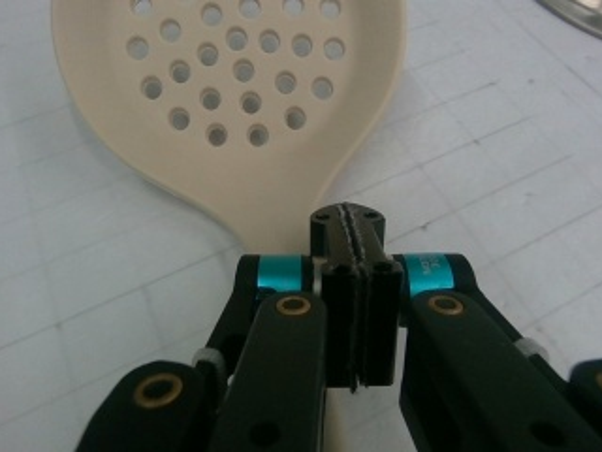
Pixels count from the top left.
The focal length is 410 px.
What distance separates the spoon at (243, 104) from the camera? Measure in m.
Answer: I'd say 0.115 meters.
